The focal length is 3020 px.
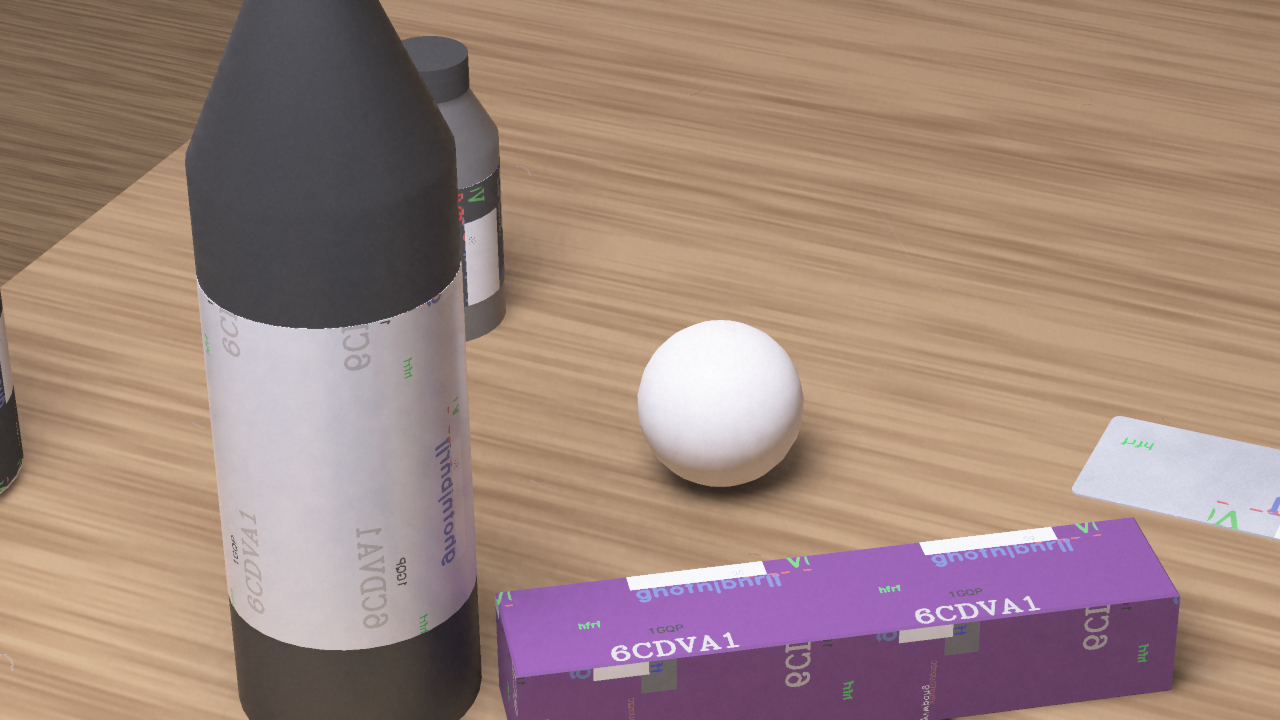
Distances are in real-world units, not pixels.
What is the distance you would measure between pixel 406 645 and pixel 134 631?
4.63 inches

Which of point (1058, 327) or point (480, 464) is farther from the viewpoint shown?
point (1058, 327)

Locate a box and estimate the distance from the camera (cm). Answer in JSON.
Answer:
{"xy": [852, 633], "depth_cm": 90.2}

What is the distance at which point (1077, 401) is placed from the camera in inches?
42.64

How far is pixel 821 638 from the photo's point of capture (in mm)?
900

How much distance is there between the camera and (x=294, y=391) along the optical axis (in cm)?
84.8

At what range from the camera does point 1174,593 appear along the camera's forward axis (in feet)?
3.010

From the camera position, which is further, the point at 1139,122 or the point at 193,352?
the point at 1139,122

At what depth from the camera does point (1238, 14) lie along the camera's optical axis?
1365 millimetres

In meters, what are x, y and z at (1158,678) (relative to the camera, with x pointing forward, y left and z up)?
(0.932, -0.160, -0.098)

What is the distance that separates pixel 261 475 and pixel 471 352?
256 millimetres

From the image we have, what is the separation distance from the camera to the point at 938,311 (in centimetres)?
113.9

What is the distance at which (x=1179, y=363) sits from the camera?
110.5 cm

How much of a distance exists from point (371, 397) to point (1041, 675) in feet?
0.748

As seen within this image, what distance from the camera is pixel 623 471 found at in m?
1.047

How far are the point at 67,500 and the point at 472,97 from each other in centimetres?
20.6

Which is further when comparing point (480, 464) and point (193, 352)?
point (193, 352)

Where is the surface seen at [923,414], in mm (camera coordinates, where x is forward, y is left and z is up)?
(1077, -101, -19)
